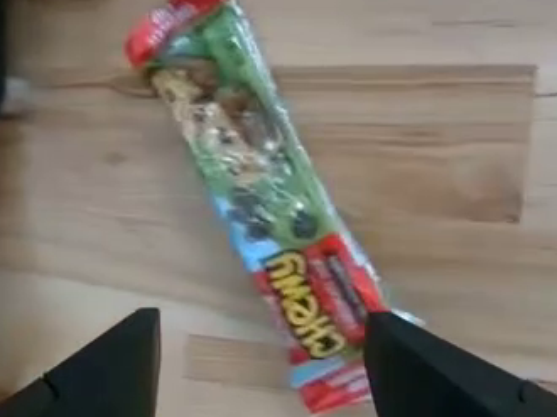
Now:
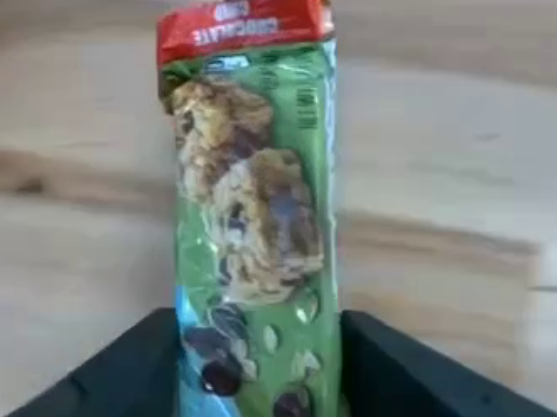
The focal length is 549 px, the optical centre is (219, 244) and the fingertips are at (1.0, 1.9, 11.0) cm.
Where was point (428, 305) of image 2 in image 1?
[457, 123]
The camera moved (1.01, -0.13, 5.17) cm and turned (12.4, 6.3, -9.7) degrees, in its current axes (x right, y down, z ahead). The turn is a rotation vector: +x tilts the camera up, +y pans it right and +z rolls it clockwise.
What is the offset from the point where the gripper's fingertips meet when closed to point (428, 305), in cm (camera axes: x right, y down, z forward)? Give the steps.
Same point in image 1: (457, 123)
Lens distortion: small
Corrected for the turn = (457, 123) rotated by (-12.4, -6.3, 9.7) degrees = (391, 280)
Shift in x = 391 - 428 = -37 px
Pixels from centre = 391 - 219 = 172 px
Depth = (focal length * move right - pixels from centre * move ahead) / shift = (549 * 1.01 - 172 * 5.17) / (-37) = (554.49 - 889.24) / (-37) = -334.75 / (-37) = 9.0 cm
Right of the camera = (x - centre x) * depth / focal length = (428 - 219) * 9.0 / 549 = 3.4 cm
Down from the camera = (y - centre y) * depth / focal length = (305 - 244) * 9.0 / 549 = 1.0 cm
From the fingertips = (right, down, depth) - fingertips = (3.4, 1.0, 9.0) - (1.0, 1.9, 11.0) = (2.4, -0.9, -2.0) cm
If I closed now, would that point be between the fingertips? maybe
